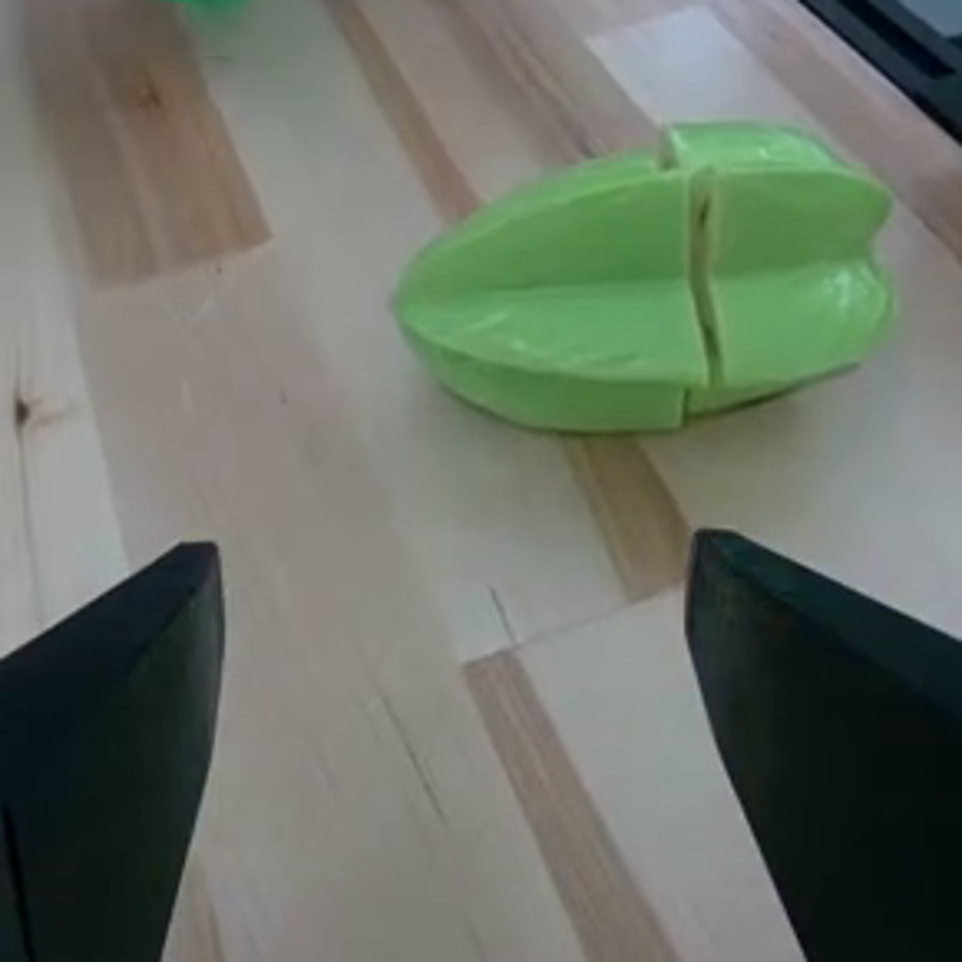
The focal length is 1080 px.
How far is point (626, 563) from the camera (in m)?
0.175
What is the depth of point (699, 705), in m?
0.159
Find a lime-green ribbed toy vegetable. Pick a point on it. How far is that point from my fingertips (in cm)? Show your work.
Where the fingertips would meet: at (450, 585), depth ≈ 11.0 cm
Lime-green ribbed toy vegetable: at (659, 285), depth ≈ 16.7 cm
Forward = object depth − fingertip depth = 16.7 − 11.0 = 5.7 cm
Right of the fingertips ≈ 3.8 cm
Down from the fingertips ≈ -3.7 cm
Distance = √(forward² + right² + down²) = √(5.7² + 3.8² + (-3.7)²) = 7.8 cm
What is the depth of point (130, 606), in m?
0.088
